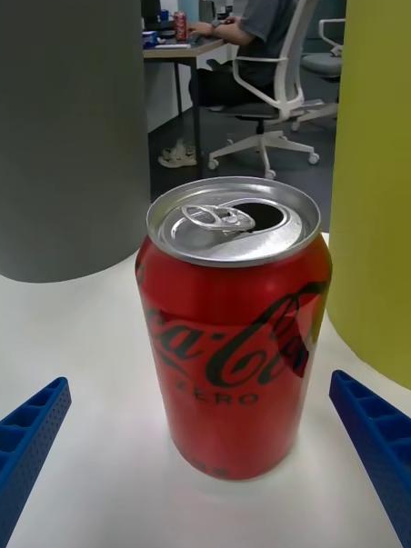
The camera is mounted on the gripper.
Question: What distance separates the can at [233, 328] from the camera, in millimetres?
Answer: The camera is 99 mm from the can at [233, 328].

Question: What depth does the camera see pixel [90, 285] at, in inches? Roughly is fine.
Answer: Looks like 11 in.

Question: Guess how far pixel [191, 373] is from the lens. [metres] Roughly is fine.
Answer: 0.12 m.

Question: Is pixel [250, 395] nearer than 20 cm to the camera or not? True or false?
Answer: True

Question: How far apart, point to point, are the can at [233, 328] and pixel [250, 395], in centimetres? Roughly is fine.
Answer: Approximately 3 cm.

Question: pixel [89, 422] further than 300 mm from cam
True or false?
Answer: False

